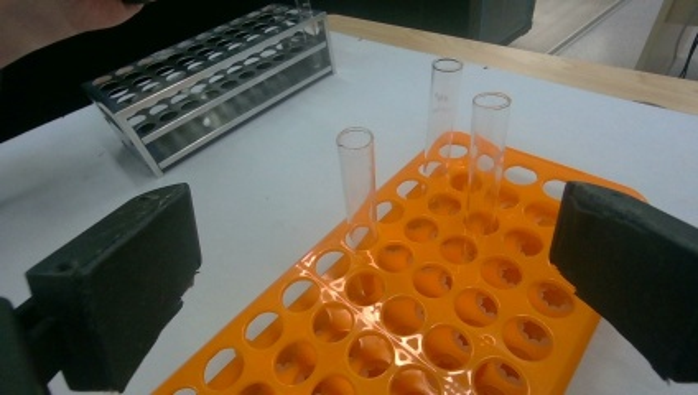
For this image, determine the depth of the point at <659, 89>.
The range from the camera to the point at <659, 89> is 0.358 m.

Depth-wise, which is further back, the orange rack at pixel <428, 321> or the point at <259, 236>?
Of the orange rack at pixel <428, 321> and the point at <259, 236>, the more remote from the camera is the point at <259, 236>.

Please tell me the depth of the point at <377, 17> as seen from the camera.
The point at <377, 17> is at a depth of 1.618 m.

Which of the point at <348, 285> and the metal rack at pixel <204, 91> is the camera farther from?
Depth comparison of the point at <348, 285> and the metal rack at pixel <204, 91>: the farther is the metal rack at pixel <204, 91>.

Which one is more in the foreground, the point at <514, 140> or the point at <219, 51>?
The point at <514, 140> and the point at <219, 51> differ in depth, and the closer of them is the point at <514, 140>.

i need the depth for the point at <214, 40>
From the lens, the point at <214, 40> is about 0.392 m away.

